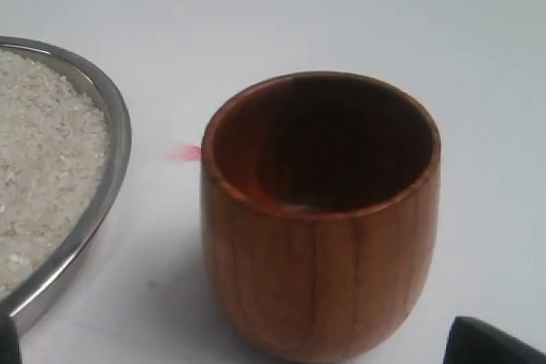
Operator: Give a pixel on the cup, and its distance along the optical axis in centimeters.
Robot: x=320, y=218, 12 cm
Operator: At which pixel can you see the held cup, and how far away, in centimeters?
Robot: I can't find the held cup in this picture.
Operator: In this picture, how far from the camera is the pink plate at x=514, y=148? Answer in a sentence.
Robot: I don't see any pink plate in this image.
